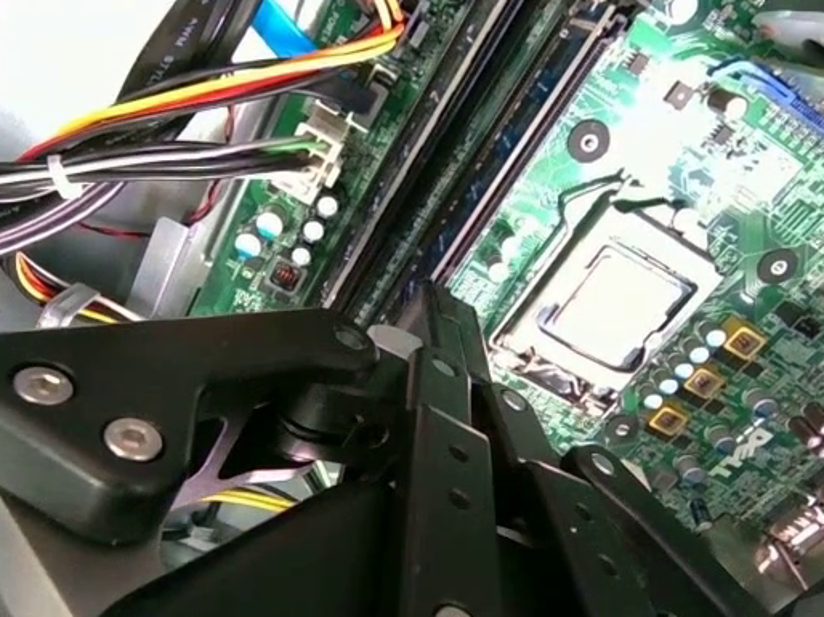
> Mirror this picture across its vertical midline: is the green board near (768, 189) now right or left of centre? Return JSON.
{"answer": "left"}
> If a spotlight crossed the photo starting at the right edge, would it light the green board near (768, 189) before or after lighting the centre? Return JSON.
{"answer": "before"}
